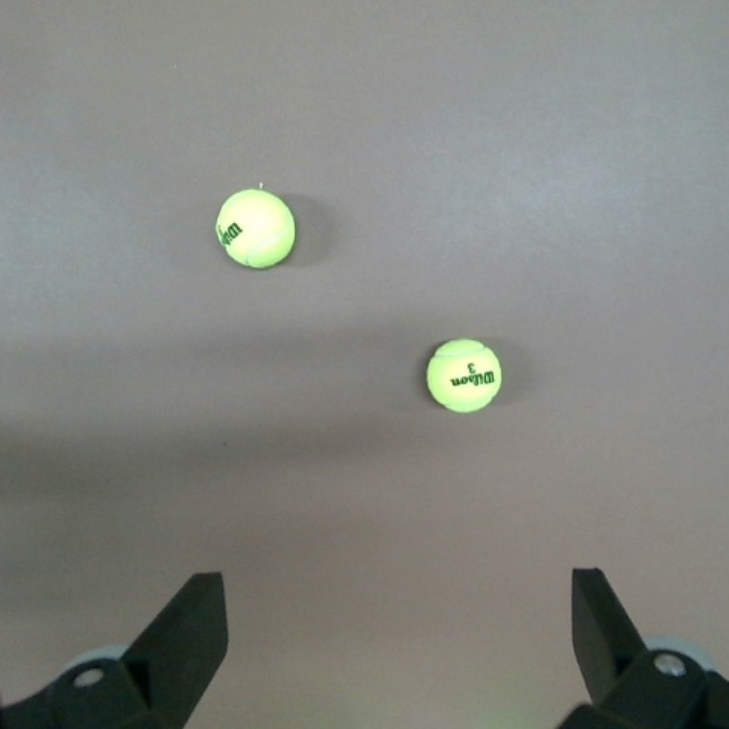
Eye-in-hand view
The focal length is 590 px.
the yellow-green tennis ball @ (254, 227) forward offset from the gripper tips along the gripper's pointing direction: 0.354 m
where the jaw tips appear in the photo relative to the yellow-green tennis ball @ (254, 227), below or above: Below
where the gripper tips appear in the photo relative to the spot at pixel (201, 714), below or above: Above
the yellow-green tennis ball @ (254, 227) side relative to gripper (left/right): Left
